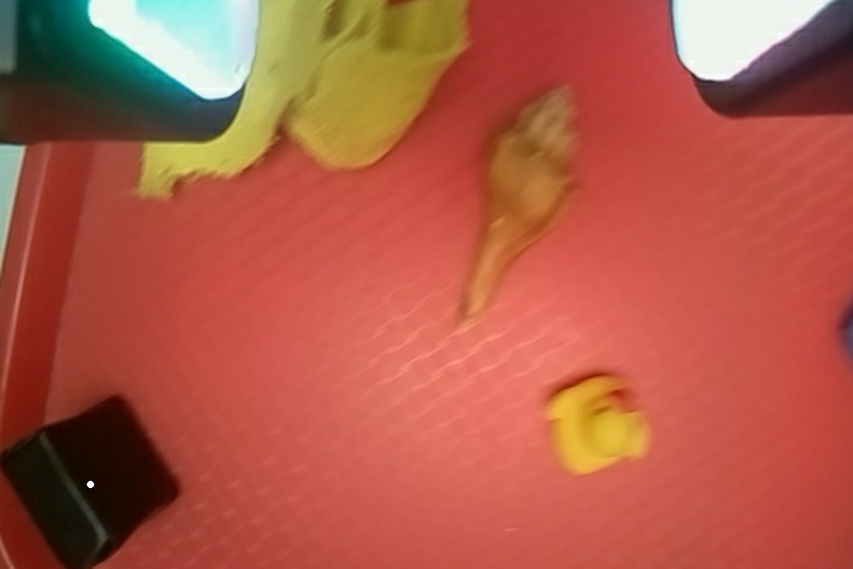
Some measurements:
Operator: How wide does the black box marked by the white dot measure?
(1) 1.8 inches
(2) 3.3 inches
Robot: 1
